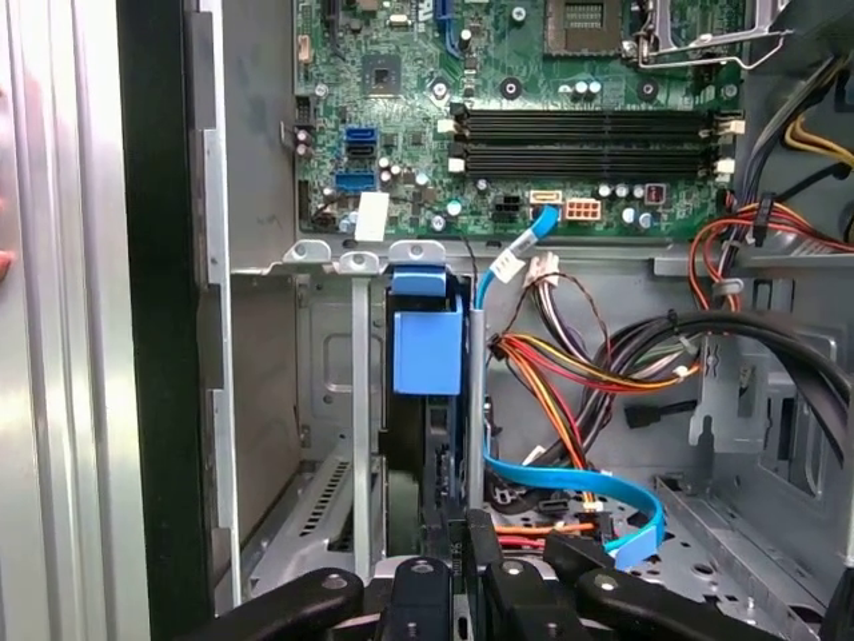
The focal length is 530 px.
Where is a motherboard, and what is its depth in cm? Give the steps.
Pixel: (482, 112)
Opposite edges: (295, 119), (738, 119)
Apparent size = 738 - 295 = 443 px
Actual size ≈ 23.9 cm
Depth = focal length · actual size / apparent size = 530 · 23.9 / 443 = 28.6 cm
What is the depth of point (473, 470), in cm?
18.3
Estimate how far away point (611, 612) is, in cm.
9.6
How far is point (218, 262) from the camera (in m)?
0.16
